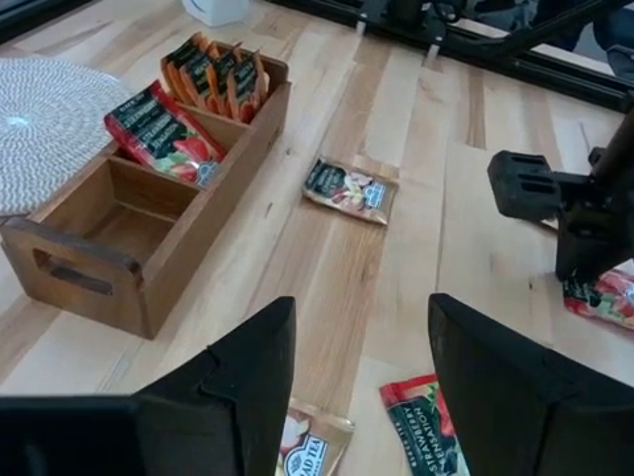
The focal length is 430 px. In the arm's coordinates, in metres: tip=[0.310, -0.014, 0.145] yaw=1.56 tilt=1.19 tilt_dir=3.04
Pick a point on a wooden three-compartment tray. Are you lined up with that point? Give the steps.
Wooden three-compartment tray: pixel (107, 250)
Where the gripper would land, going straight down: below the picture
Error right in the picture ≈ -0.102 m
Error up in the picture ≈ 0.084 m
Picture right, in the arm's axes = (cos(yaw), sin(yaw)) = (cos(1.56), sin(1.56)) = (0.011, 1.000)
Picture up, in the arm's axes = (-sin(yaw), cos(yaw)) = (-1.000, 0.011)
Move = error right × picture right + error up × picture up = -0.102 × (0.011, 1.000) + 0.084 × (-1.000, 0.011) = (-0.085, -0.101) m
New position = tip + move = (0.310, -0.014) + (-0.085, -0.101) = (0.225, -0.115) m
Distance to move = √((-0.085)² + (-0.101)²) = 0.132 m
Lined up (within 0.02 m)? 0.132 ≥ 0.02, so no
